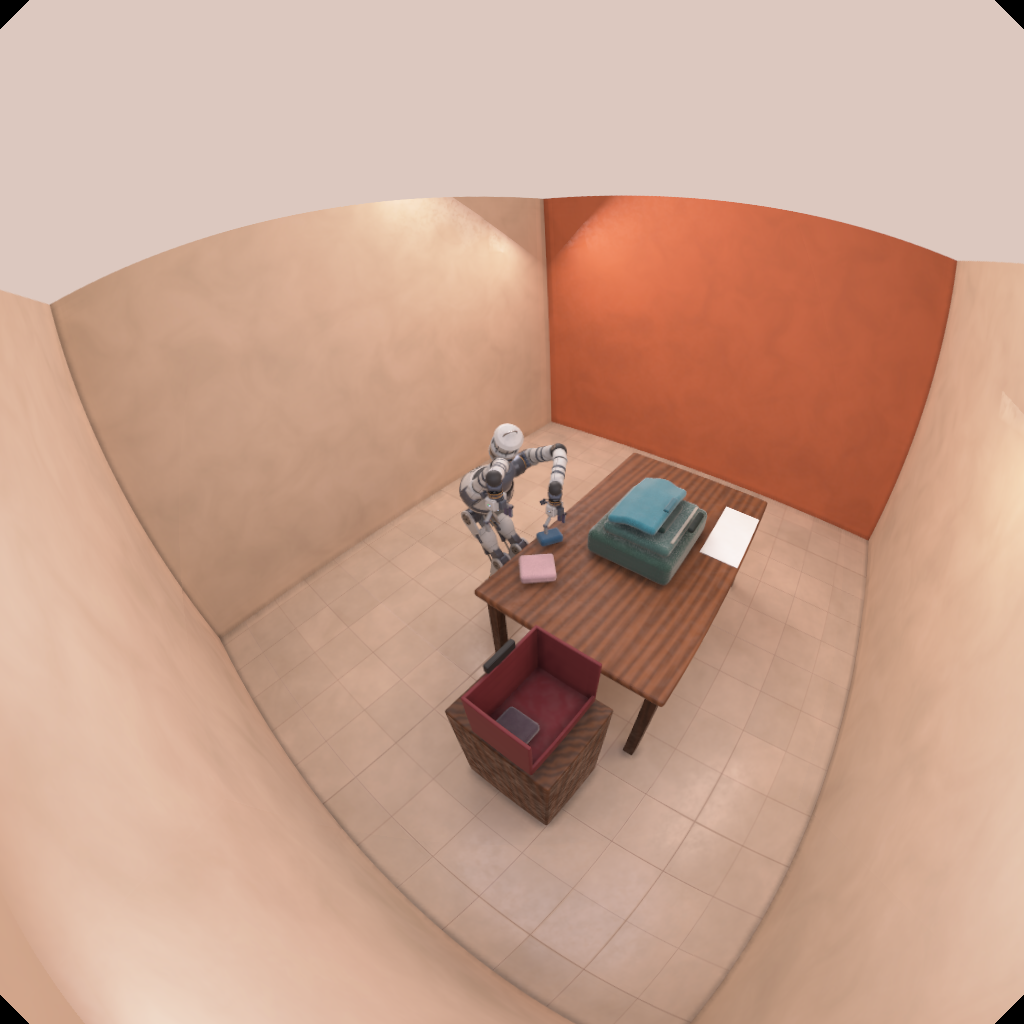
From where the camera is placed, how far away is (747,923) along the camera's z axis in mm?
1051

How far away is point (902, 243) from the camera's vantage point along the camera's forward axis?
1.633 m

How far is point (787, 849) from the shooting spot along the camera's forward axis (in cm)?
129.7

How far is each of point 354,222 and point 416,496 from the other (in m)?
2.338

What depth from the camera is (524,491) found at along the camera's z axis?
382.2cm

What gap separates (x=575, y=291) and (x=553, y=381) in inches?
43.11

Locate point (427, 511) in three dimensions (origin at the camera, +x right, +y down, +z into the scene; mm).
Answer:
(-742, -4, 3675)

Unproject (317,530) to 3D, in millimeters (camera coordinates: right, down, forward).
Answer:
(-1492, 142, 3021)

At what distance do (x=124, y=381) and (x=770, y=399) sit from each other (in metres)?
4.597

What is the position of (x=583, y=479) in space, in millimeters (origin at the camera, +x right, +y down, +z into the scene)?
(668, -304, 3920)

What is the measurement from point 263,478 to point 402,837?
2334 millimetres

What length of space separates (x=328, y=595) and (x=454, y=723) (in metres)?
1.863

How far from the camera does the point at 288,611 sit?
2.801 metres

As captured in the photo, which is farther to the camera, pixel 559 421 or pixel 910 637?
pixel 559 421

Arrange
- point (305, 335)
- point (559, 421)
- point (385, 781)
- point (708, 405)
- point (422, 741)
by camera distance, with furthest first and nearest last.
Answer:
1. point (559, 421)
2. point (708, 405)
3. point (305, 335)
4. point (422, 741)
5. point (385, 781)

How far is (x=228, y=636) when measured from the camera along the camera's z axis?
2597 mm

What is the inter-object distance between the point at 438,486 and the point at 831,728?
11.985 ft

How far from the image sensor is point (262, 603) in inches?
110.64

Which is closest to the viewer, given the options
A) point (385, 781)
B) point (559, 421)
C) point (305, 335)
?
point (385, 781)

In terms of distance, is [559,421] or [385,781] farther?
[559,421]

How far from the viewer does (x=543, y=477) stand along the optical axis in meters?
3.986

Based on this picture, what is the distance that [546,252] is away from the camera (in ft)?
12.245
